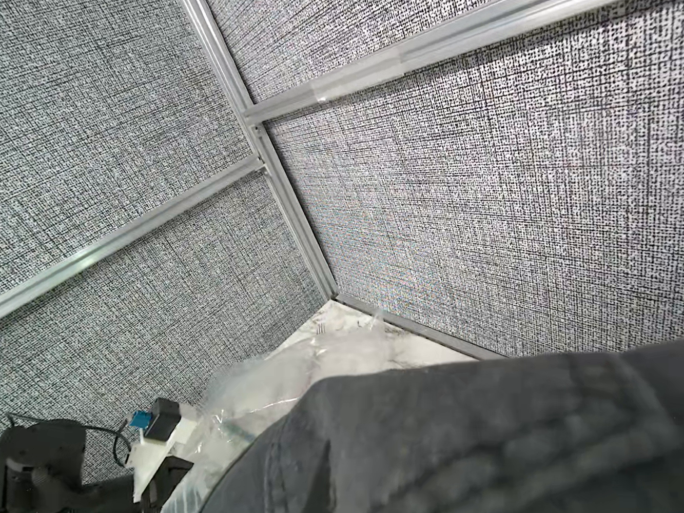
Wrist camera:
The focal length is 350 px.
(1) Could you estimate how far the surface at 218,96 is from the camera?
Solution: 0.775 meters.
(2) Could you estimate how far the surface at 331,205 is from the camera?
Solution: 0.779 meters.
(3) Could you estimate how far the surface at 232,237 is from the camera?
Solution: 0.839 meters.
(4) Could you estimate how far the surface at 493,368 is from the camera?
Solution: 0.079 meters.
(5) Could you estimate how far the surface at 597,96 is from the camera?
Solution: 0.305 meters.
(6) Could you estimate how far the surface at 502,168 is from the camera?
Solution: 0.415 meters.
